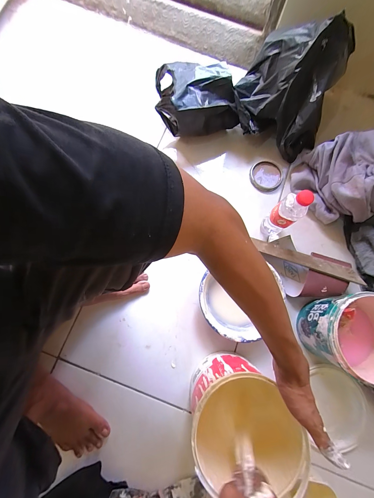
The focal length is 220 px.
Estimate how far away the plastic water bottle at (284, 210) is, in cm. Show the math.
Opposite edges: (262, 233), (311, 191)
True span ≈ 15.8 cm
Span in the image = √((311 - 262)² + (233 - 191)²) = 65 px
Distance from the camera = focal length × true span / span in the image = 220 × 15.8 / 65 = 53.5 cm
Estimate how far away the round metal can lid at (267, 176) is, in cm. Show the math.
Opposite edges: (249, 176), (282, 176)
True span ≈ 10.2 cm
Span in the image = 282 - 249 = 33 px
Distance from the camera = focal length × true span / span in the image = 220 × 10.2 / 33 = 68.0 cm
